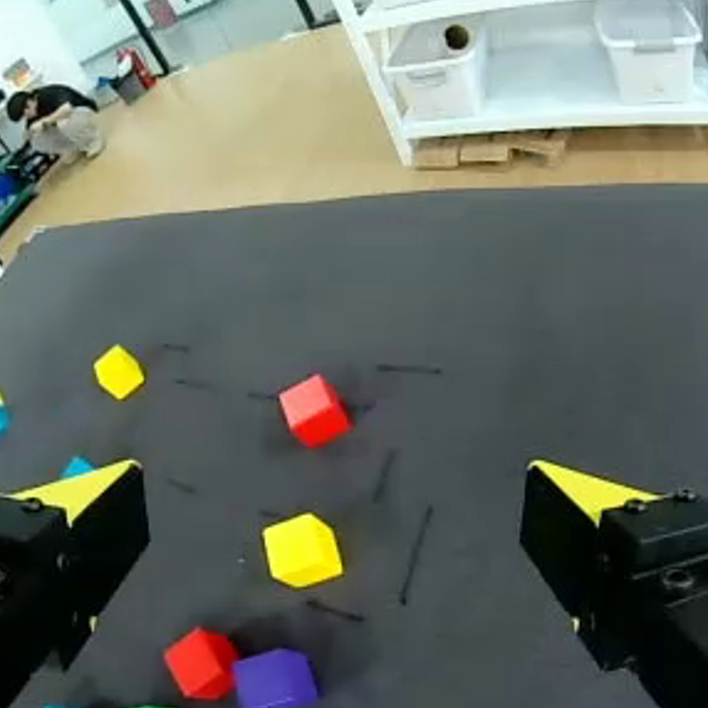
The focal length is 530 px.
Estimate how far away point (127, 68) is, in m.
4.046
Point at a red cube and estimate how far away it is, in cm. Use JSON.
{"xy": [313, 409], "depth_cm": 31.2}
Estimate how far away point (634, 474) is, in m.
0.236
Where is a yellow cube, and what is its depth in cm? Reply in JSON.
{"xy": [300, 545], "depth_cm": 25.1}
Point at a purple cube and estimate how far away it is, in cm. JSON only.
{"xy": [273, 682], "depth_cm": 20.1}
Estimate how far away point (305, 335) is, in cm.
40.1
